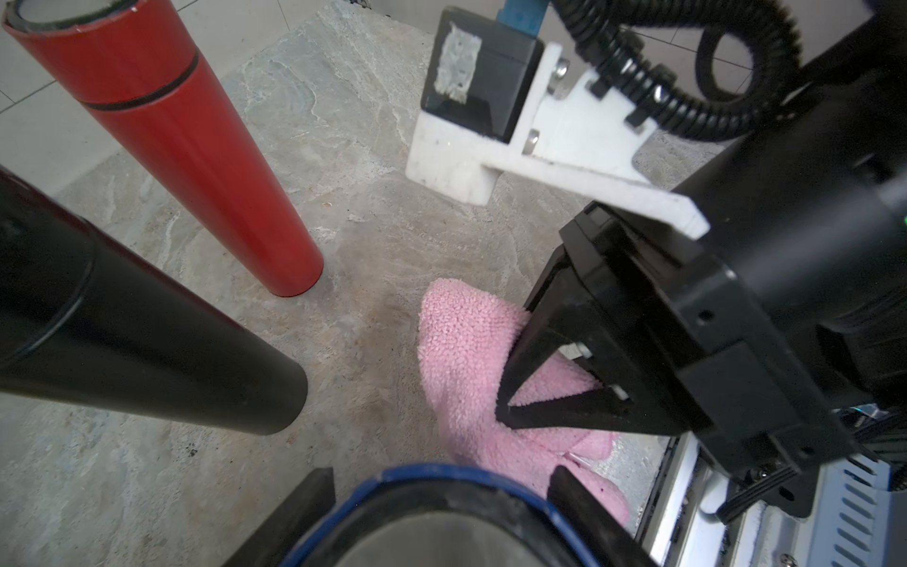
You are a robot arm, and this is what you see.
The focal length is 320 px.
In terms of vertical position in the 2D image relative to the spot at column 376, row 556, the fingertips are further up.
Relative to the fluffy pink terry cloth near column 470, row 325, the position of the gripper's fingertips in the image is lower.
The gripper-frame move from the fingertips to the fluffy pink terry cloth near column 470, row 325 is 0.5 inches to the right, 0.5 inches up and 2.4 inches forward.
